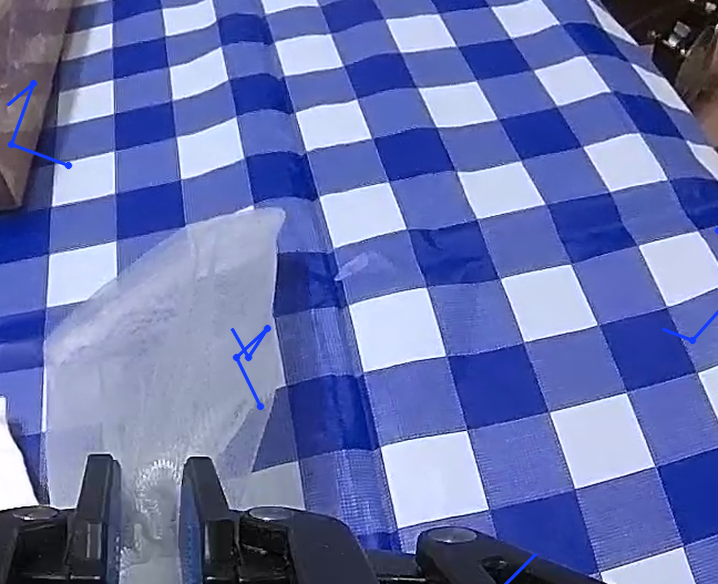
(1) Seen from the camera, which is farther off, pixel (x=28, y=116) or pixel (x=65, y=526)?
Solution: Pixel (x=28, y=116)
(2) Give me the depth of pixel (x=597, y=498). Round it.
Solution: 24 centimetres
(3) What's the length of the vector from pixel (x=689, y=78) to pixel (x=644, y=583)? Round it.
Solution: 67 centimetres
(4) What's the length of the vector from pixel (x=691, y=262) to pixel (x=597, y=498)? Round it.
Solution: 10 centimetres
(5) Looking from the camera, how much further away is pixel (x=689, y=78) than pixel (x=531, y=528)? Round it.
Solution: 54 centimetres
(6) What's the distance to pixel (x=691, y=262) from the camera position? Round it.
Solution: 29 centimetres
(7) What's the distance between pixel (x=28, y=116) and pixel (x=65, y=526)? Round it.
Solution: 29 centimetres
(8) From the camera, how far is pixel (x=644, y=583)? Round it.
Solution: 22 centimetres
